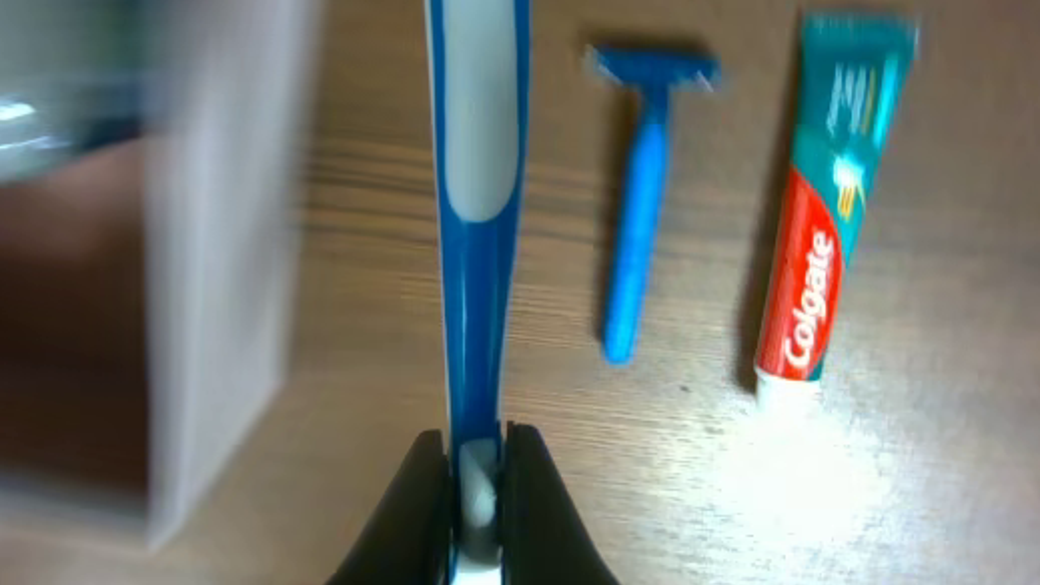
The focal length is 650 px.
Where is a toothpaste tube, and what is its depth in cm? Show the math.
Position in the image: (858, 45)
Edge pixels: (807, 404), (862, 15)
Apparent span = √((862 − 807)² + (404 − 15)²) = 393 px
Real span ≈ 13.5 cm
Depth = focal length × real span ÷ apparent span = 650 × 13.5 ÷ 393 = 22.3 cm
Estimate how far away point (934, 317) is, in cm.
24.0
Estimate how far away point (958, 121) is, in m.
0.220
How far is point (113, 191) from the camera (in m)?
0.256
